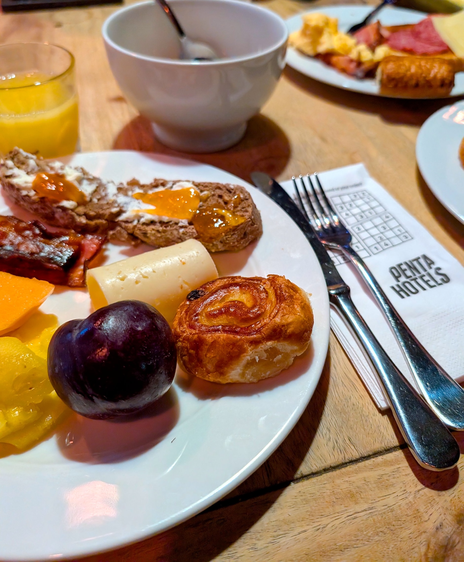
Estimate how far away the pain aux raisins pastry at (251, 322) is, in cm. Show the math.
Opposite edges: (172, 328), (312, 328)
True span ≈ 6.7 cm
Span in the image = 312 - 172 = 140 px
Focal length ≈ 470 px
Depth = focal length * true span / span in the image = 470 * 6.7 / 140 = 22.5 cm
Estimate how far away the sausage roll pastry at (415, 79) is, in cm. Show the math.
Opposite edges: (376, 75), (454, 78)
True span ≈ 7.2 cm
Span in the image = sqrt((454 - 376)^2 + (78 - 75)^2) = 78 px
Depth = focal length * true span / span in the image = 470 * 7.2 / 78 = 43.4 cm
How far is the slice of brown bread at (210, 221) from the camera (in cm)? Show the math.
Opposite edges: (118, 216), (262, 227)
True span ≈ 9.1 cm
Span in the image = sqrt((262 - 118)^2 + (227 - 216)^2) = 144 px
Depth = focal length * true span / span in the image = 470 * 9.1 / 144 = 29.7 cm
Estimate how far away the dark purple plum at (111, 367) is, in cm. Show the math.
Opposite edges: (47, 359), (177, 359)
True span ≈ 5.7 cm
Span in the image = 177 - 47 = 130 px
Depth = focal length * true span / span in the image = 470 * 5.7 / 130 = 20.6 cm
